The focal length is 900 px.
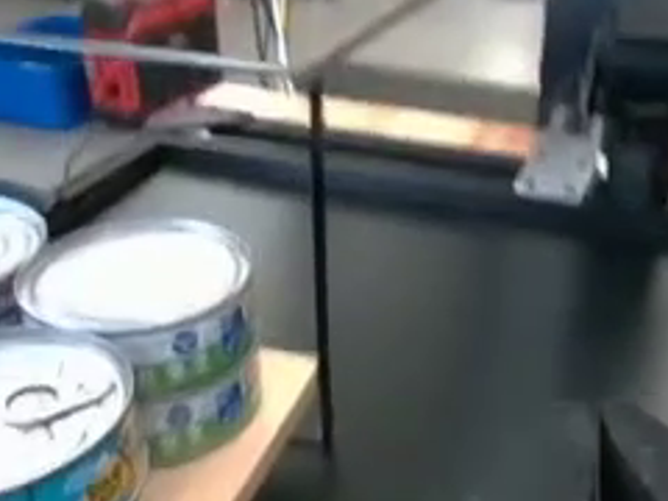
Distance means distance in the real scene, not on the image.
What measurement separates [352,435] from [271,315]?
11.7cm

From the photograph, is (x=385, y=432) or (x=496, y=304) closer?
(x=385, y=432)

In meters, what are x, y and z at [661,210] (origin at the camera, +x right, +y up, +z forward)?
(0.241, 0.030, 0.637)

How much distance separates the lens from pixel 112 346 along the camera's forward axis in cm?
34.0

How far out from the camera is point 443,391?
496mm

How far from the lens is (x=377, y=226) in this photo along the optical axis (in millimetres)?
673

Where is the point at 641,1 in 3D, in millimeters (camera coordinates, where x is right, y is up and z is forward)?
(200, 163, 567)

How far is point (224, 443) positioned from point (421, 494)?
0.341 ft

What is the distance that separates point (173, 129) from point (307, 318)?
307 mm

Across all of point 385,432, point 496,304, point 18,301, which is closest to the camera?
point 18,301

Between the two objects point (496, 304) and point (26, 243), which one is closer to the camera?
point (26, 243)

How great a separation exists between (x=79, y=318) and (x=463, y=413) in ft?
0.696

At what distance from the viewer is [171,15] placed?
11.998 feet

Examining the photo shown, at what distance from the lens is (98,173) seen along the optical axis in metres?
0.714

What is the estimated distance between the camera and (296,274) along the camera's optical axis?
23.59 inches

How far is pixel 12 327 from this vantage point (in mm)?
374

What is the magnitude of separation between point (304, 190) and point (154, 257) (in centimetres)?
32.6

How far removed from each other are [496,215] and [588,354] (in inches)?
7.40

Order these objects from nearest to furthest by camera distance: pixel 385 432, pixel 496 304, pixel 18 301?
pixel 18 301 < pixel 385 432 < pixel 496 304

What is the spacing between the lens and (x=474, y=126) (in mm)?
823

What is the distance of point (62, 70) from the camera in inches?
125.24

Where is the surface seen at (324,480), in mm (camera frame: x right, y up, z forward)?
(-3, -110, 438)
